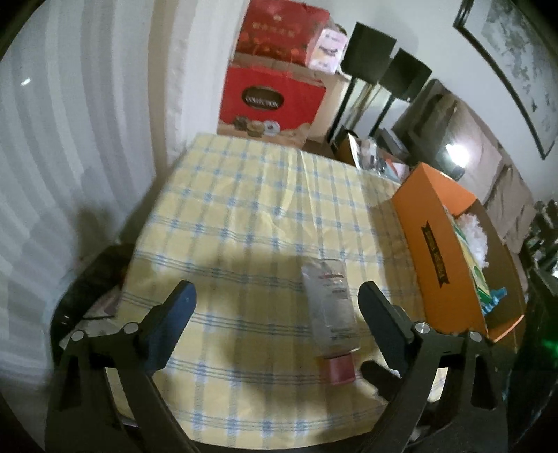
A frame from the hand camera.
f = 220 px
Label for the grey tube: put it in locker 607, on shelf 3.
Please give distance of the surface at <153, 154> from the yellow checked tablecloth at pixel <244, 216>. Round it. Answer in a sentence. The real-world distance between the surface at <153, 154> and the yellow checked tablecloth at pixel <244, 216> is approximately 0.24m.
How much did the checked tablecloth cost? Can't tell from the photo.
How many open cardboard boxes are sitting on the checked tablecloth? Just one.
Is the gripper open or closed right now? The gripper is open, with its two dark fingers apart.
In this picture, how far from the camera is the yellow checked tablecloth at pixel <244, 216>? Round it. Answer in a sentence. In camera coordinates, the yellow checked tablecloth at pixel <244, 216> has a depth of 0.25m.
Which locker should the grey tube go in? The grey tube should go in locker 607.
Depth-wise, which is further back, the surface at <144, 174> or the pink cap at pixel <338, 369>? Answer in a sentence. Of the surface at <144, 174> and the pink cap at pixel <338, 369>, the camera is farther from the surface at <144, 174>.
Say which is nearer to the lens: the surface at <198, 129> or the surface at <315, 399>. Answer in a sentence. Comparing the surface at <198, 129> with the surface at <315, 399>, the nearer to the camera is the surface at <315, 399>.
